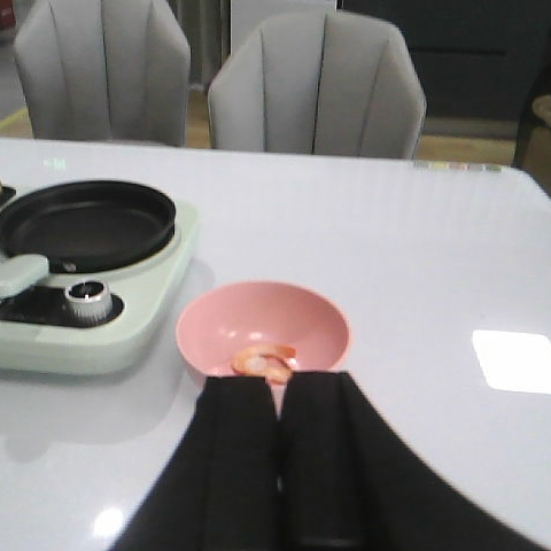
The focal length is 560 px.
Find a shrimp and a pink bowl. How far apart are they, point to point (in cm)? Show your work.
Shrimp: pixel (266, 361), depth ≈ 45.2 cm
Pink bowl: pixel (237, 316), depth ≈ 46.5 cm
Gap across the image ≈ 4.2 cm
Depth gap = 46.5 − 45.2 = 1.3 cm
Straight-line distance = √(gap across the image² + depth gap²) = √(4.2² + 1.3²) = 4.4 cm
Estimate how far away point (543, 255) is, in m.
0.659
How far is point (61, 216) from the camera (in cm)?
57.0
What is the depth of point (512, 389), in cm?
46.4
